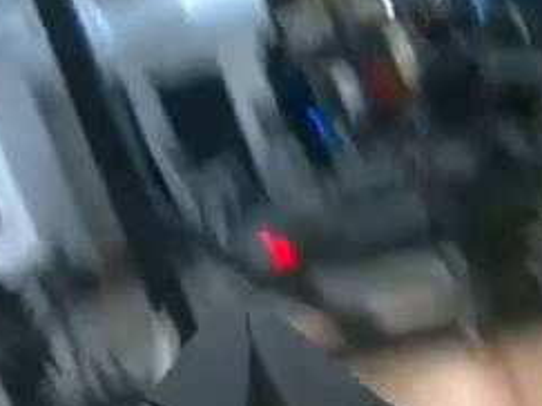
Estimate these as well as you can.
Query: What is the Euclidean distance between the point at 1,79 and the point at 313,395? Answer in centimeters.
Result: ~463.1 centimeters
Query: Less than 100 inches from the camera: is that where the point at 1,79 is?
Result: nope
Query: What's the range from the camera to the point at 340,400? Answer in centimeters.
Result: The camera is 7.6 centimeters from the point at 340,400.
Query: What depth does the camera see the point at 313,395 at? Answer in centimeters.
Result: I'd estimate 7.7 centimeters.
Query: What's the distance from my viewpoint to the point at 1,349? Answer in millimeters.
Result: Estimated at 891 millimeters.
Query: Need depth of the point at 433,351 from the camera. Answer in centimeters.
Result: The depth is 78.8 centimeters.
